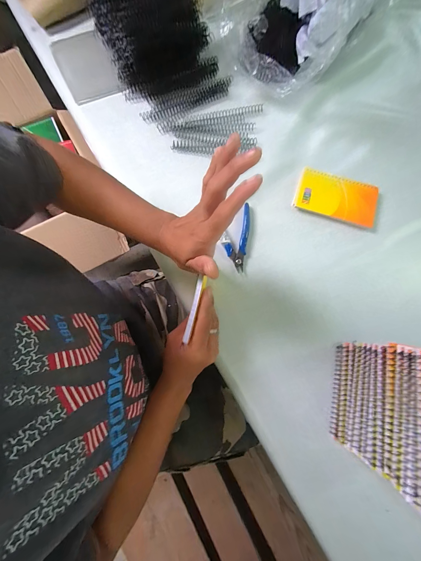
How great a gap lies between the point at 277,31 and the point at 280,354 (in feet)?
1.95

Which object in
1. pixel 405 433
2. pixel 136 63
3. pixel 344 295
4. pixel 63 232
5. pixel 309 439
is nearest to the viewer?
pixel 405 433

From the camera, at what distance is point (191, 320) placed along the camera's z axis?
0.27 metres

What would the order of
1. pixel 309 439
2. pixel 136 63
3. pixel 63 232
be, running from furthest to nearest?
pixel 63 232 > pixel 136 63 > pixel 309 439

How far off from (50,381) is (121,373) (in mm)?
81

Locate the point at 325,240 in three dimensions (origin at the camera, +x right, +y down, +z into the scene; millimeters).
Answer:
(193, -67, 385)

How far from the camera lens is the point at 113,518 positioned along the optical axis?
254 millimetres

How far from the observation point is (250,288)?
36.6 centimetres

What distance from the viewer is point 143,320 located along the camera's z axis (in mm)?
449

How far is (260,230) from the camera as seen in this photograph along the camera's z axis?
1.272 feet

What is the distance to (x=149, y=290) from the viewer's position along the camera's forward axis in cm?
48.1

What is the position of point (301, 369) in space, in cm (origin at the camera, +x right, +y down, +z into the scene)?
(13.4, 13.1, 33.9)

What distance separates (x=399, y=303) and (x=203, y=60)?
56.0 cm

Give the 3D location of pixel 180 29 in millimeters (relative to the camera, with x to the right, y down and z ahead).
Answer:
(-54, -449, 409)

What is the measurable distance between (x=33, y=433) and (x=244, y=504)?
1089 mm

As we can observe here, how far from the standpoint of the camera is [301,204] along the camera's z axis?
391 millimetres

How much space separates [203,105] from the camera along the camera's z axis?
0.44 meters

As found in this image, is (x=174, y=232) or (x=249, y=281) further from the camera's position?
(x=249, y=281)

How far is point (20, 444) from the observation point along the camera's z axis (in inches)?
6.65

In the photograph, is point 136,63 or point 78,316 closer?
point 78,316

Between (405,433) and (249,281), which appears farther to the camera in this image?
(249,281)

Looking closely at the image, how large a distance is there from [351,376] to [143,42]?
0.64 m

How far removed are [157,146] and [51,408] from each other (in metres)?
0.42
